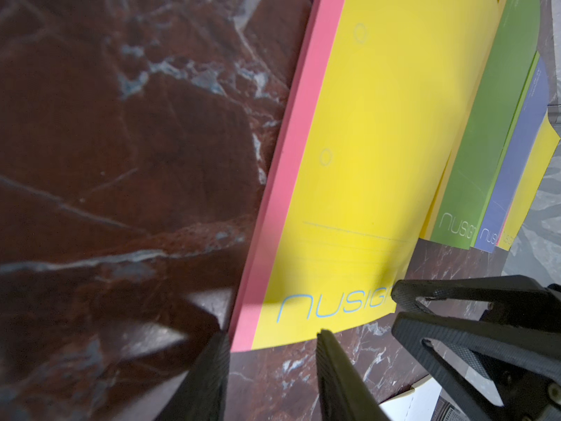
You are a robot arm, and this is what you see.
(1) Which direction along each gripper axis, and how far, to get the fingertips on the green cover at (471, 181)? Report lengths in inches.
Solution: right: 7.2 inches, then up: 0.4 inches, then forward: 5.6 inches
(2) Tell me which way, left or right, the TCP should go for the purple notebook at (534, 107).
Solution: right
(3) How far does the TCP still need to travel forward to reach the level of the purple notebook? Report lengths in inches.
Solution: 10.2 inches
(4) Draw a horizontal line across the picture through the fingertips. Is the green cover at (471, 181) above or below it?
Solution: above
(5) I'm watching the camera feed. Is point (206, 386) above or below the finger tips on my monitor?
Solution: below
